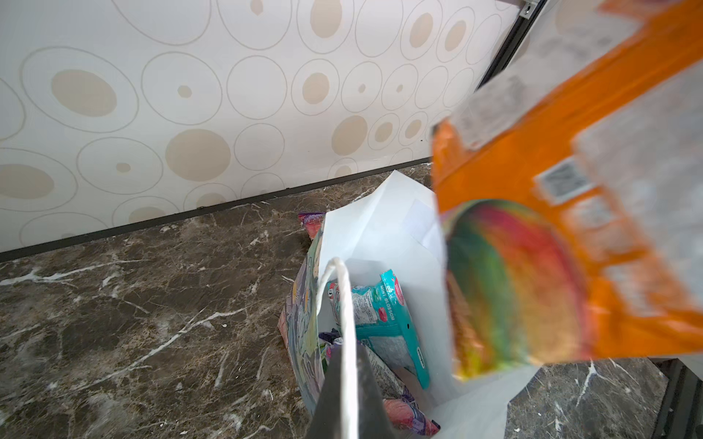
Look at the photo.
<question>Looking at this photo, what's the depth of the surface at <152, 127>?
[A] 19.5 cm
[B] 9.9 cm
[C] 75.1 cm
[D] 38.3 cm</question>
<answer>D</answer>
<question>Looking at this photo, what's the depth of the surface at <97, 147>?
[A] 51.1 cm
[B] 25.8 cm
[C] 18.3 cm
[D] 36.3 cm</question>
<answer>D</answer>
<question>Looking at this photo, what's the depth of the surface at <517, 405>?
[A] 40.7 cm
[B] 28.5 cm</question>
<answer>A</answer>
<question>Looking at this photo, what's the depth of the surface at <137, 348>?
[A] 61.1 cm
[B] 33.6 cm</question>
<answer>B</answer>
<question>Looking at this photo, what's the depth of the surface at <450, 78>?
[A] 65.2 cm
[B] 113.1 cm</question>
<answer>A</answer>
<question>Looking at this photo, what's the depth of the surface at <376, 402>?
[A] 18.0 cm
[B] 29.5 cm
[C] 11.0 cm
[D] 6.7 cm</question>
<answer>D</answer>
